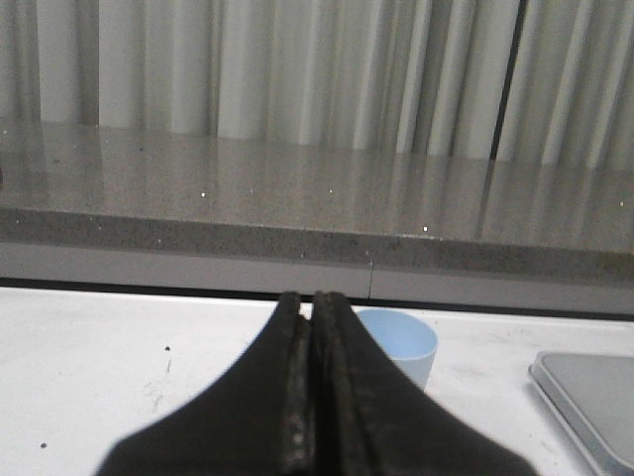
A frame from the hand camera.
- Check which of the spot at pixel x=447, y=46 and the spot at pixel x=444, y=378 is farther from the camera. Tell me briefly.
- That's the spot at pixel x=447, y=46.
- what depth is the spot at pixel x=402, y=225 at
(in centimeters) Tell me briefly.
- About 62.2cm from the camera.
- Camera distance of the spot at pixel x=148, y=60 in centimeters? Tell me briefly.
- 109.3cm or so.
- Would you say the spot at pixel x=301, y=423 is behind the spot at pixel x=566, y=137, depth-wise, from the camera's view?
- No
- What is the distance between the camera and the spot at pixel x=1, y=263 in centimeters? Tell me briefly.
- Roughly 57.2cm.
